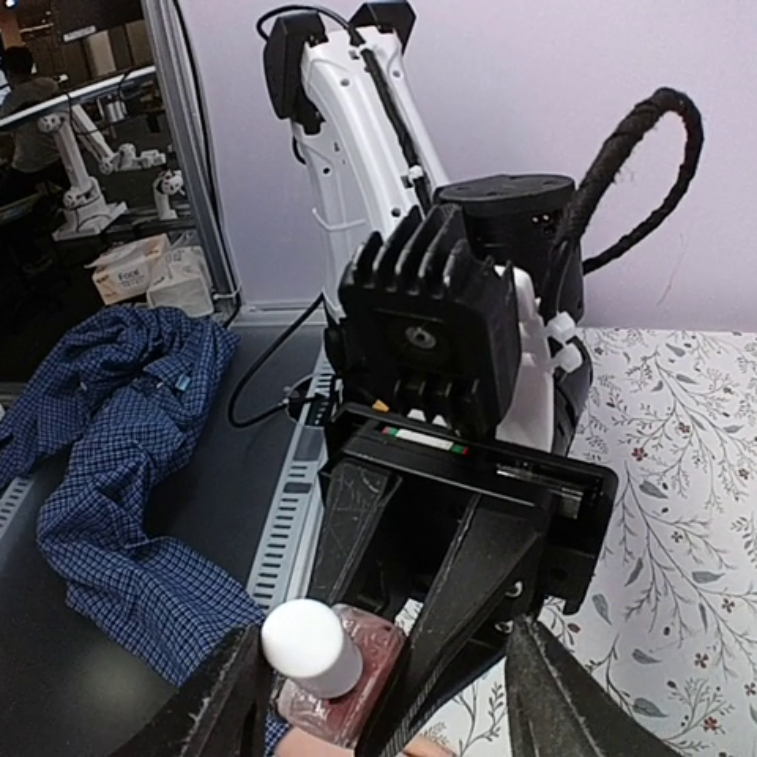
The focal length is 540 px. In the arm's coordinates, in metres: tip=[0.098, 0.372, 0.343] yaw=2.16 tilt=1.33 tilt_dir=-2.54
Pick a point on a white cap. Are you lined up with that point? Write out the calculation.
White cap: at (309, 647)
Going straight down, the gripper lands at: (395, 698)
Gap right in the picture ≈ -0.014 m
Gap up in the picture ≈ -0.001 m
Picture right, in the arm's axes = (cos(yaw), sin(yaw)) = (cos(2.16), sin(2.16)) = (-0.556, 0.831)
Picture up, in the arm's axes = (-sin(yaw), cos(yaw)) = (-0.831, -0.556)
Move = gap right × picture right + gap up × picture up = -0.014 × (-0.556, 0.831) + (-0.001) × (-0.831, -0.556) = (0.009, -0.011) m
New position = tip + move = (0.098, 0.372) + (0.009, -0.011) = (0.107, 0.361) m
Length of the move = √(0.009² + (-0.011)²) = 0.014 m
Lined up (within 0.02 m)? 0.014 < 0.02, so yes
